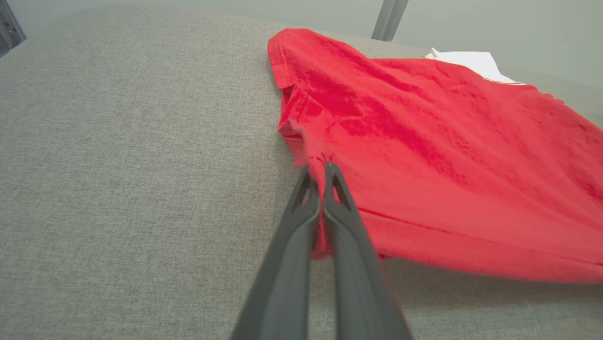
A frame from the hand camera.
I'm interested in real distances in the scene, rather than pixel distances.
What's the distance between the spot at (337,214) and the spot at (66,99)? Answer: Approx. 293mm.
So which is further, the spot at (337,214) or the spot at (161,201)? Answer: The spot at (161,201).
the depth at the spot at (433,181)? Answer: Approx. 225mm.
